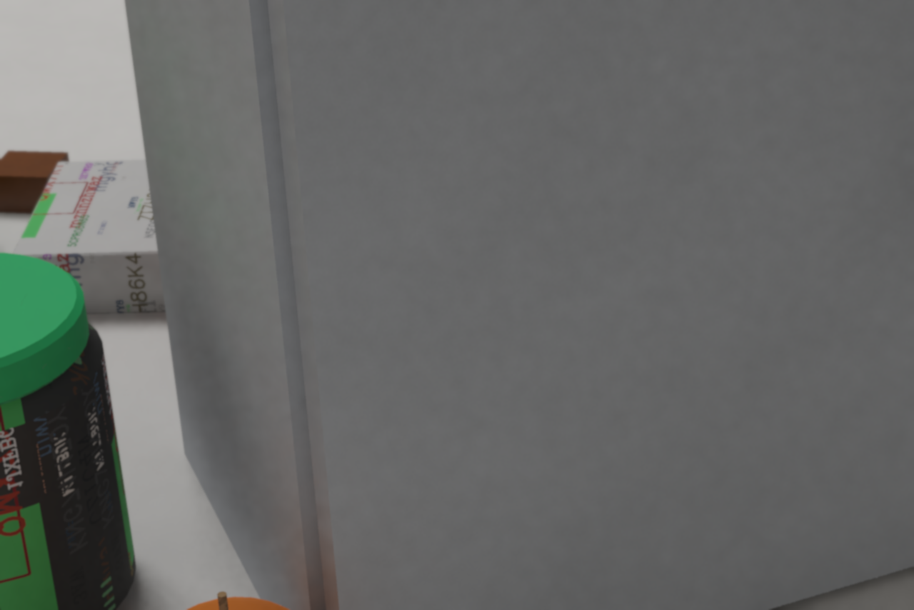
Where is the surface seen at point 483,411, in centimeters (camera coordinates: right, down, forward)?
(0.7, 2.9, 53.3)

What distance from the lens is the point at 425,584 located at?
551 mm

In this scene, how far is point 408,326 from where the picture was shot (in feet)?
1.68

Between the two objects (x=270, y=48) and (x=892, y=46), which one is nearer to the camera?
(x=270, y=48)

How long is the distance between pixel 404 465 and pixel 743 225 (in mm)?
114

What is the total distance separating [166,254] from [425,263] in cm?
17.1

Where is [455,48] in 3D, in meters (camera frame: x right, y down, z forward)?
(0.000, -0.063, 0.482)

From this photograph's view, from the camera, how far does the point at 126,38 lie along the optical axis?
1086 mm

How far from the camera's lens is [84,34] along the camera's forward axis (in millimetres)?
1094

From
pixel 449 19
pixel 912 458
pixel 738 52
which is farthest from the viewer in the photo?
pixel 912 458

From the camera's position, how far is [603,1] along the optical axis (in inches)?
19.36

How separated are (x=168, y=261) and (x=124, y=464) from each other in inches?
3.54

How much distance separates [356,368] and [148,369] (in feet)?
0.88

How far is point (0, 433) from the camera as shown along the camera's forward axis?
1.838 feet

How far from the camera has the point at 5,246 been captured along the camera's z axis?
0.86 meters

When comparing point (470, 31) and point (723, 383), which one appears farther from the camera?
point (723, 383)

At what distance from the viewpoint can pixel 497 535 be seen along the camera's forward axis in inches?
21.78

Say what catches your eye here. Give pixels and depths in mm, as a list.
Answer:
- block [26, 178]: 882 mm
